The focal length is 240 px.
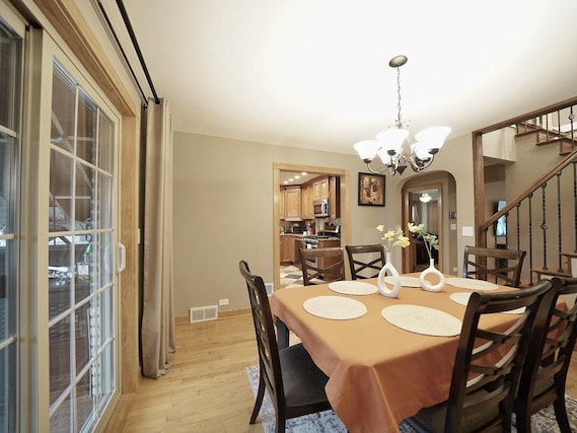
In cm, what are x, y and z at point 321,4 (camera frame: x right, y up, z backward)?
(18, 114, -128)

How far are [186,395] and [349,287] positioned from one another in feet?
4.69

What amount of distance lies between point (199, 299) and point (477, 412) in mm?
2893

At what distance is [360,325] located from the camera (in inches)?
44.1

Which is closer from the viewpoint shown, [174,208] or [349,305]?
[349,305]

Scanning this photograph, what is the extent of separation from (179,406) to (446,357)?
172 cm

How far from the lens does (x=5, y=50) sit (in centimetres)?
85

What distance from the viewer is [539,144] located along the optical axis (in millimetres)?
3410

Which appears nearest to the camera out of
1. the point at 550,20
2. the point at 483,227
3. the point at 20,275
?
the point at 20,275

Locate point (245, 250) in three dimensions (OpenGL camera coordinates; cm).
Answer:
(-58, -48, -333)

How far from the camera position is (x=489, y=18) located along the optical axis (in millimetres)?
1352

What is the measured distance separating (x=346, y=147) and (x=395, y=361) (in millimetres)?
3276

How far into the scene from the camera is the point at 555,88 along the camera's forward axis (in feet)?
6.69

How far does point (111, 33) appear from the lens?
138 centimetres

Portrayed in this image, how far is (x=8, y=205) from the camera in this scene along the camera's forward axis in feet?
2.81

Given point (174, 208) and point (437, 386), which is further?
point (174, 208)

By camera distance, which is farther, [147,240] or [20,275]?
[147,240]

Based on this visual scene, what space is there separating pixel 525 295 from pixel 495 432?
59 centimetres

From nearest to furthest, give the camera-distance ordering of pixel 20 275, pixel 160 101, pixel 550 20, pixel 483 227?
pixel 20 275 < pixel 550 20 < pixel 160 101 < pixel 483 227

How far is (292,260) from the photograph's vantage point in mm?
6948

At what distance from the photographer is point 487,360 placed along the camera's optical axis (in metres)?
1.08

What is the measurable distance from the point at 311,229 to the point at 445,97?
481 cm

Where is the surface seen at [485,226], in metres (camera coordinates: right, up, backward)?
(2.44, -0.13, -2.89)
